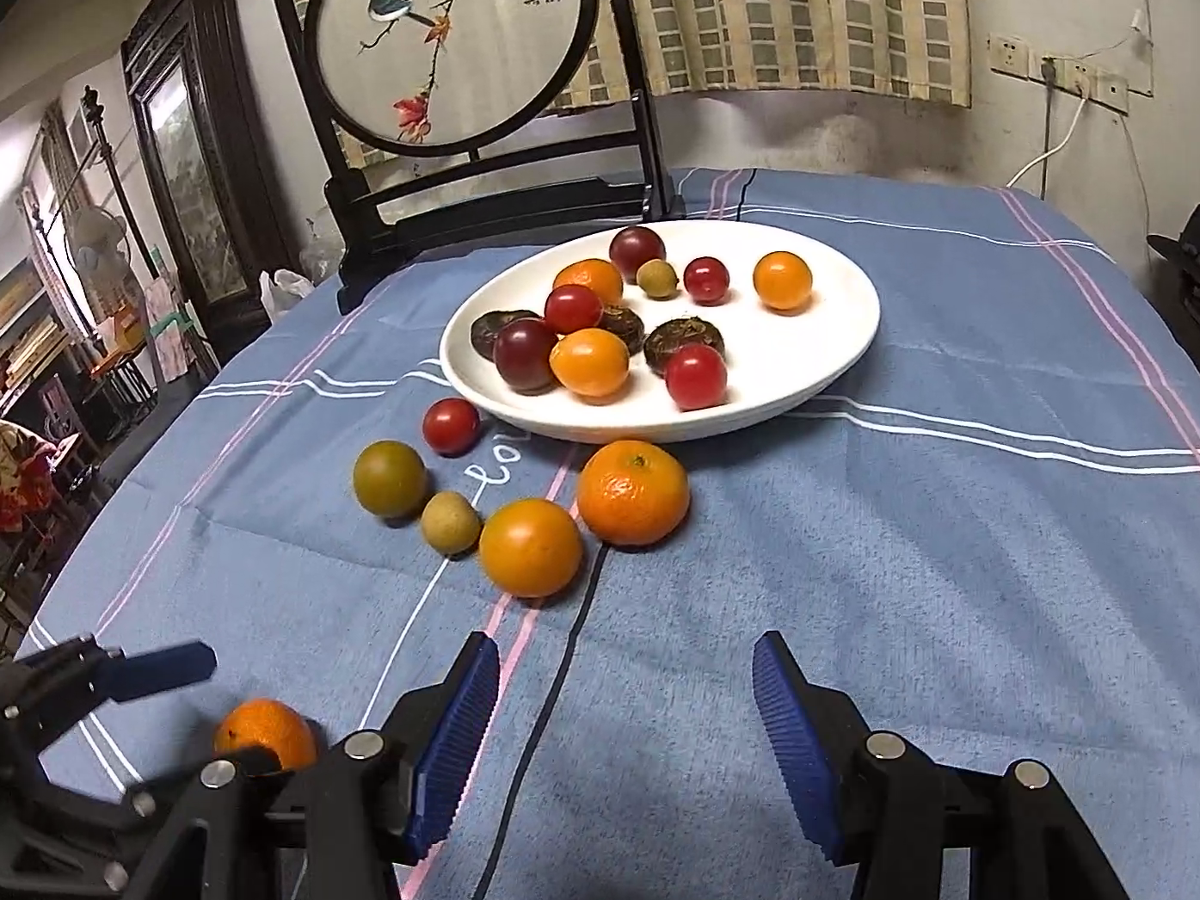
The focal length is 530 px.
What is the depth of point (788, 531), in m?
0.202
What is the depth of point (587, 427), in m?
0.212
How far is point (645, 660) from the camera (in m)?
0.176
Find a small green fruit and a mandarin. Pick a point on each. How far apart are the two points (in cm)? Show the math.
Small green fruit: pixel (451, 520), depth ≈ 21.4 cm
Mandarin: pixel (633, 490), depth ≈ 19.5 cm
Gap across the image ≈ 7.7 cm
Depth gap = 21.4 - 19.5 = 1.9 cm
Distance = √(gap across the image² + depth gap²) = √(7.7² + 1.9²) = 7.9 cm
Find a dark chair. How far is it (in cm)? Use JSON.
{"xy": [486, 197], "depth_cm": 44.9}
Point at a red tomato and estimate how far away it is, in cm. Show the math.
Position in the image: (451, 425)
Edges: (452, 397), (452, 457)
Size in pixels = 457 - 397 = 60 px
True size ≈ 3.1 cm
Distance = focal length · true size / size in pixels = 530 · 3.1 / 60 = 27.4 cm
